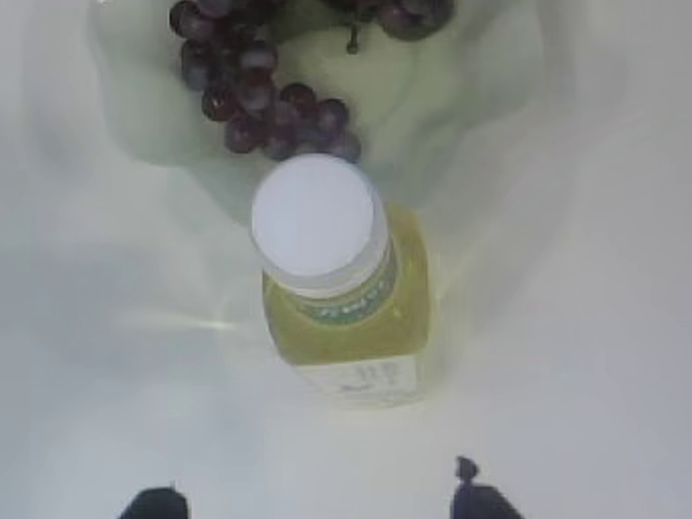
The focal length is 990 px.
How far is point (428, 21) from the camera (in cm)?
50.3
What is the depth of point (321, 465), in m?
0.475
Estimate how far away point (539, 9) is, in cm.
51.2
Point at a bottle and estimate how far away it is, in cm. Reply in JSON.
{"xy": [343, 255], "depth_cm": 28.5}
